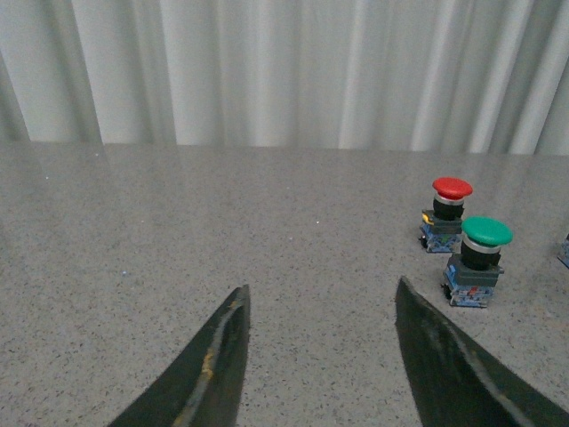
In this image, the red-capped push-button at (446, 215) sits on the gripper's right.
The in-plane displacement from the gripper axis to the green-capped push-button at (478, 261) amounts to 15 centimeters to the right and 10 centimeters down.
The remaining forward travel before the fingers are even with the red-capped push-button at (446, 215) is 24 centimeters.
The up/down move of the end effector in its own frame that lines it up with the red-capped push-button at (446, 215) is 11 centimeters down.
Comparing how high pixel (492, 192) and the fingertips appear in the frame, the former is higher.
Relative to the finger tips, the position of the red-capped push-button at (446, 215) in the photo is higher.
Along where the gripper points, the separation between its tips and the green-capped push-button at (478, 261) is 15 centimeters.
